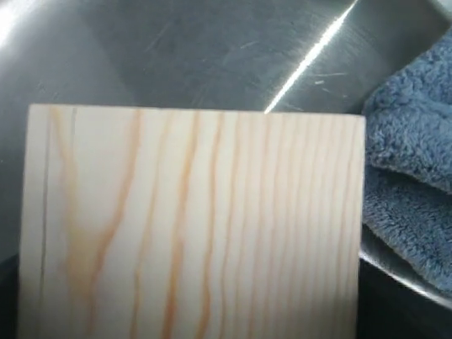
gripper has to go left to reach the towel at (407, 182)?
no

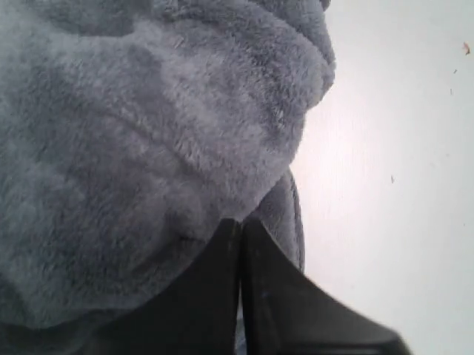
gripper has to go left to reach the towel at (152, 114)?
yes

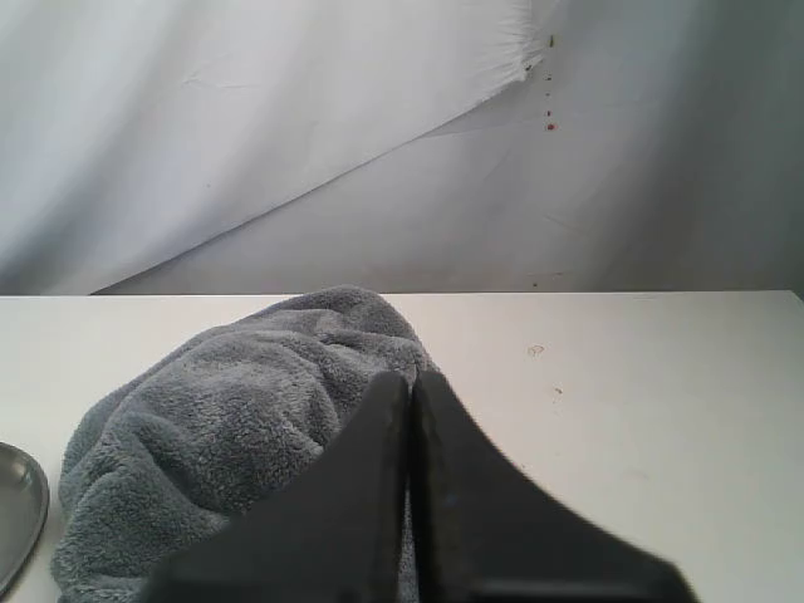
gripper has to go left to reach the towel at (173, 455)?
yes

